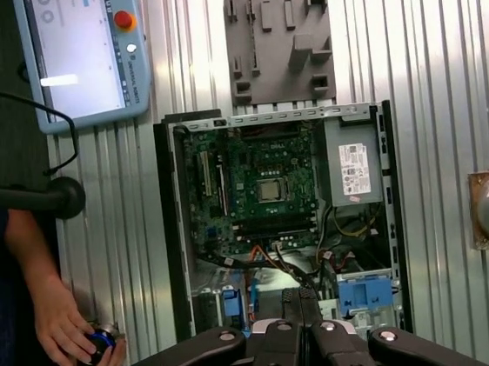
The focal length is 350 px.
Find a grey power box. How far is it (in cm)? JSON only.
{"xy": [349, 166], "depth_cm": 53.7}
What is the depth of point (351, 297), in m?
0.530
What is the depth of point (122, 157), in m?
0.682
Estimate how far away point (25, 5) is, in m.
0.649
